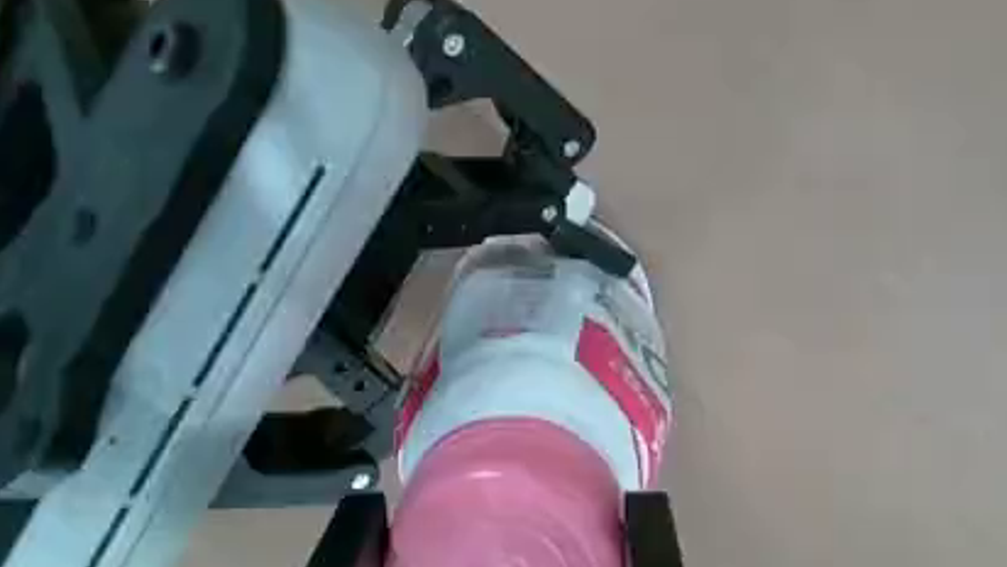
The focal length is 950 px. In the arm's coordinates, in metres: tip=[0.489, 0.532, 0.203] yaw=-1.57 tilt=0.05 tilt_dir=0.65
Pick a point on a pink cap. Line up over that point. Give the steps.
Pink cap: pixel (502, 551)
Where the gripper would land: (511, 531)
Error right in the image ~ 0.000 m
Error up in the image ~ 0.003 m
Image right, in the arm's axes = (cos(yaw), sin(yaw)) = (cos(-1.57), sin(-1.57)) = (0.001, -1.000)
Image up, in the arm's axes = (-sin(yaw), cos(yaw)) = (1.000, 0.001)
Move = error right * image right + error up * image up = 0.000 * (0.001, -1.000) + 0.003 * (1.000, 0.001) = (0.003, 0.000) m
Goal = tip + move = (0.489, 0.532) + (0.003, 0.000) = (0.492, 0.532) m
Distance to move = sqrt(0.003**2 + 0.000**2) = 0.003 m
Already lined up (within 0.02 m)? 0.003 < 0.02, so yes
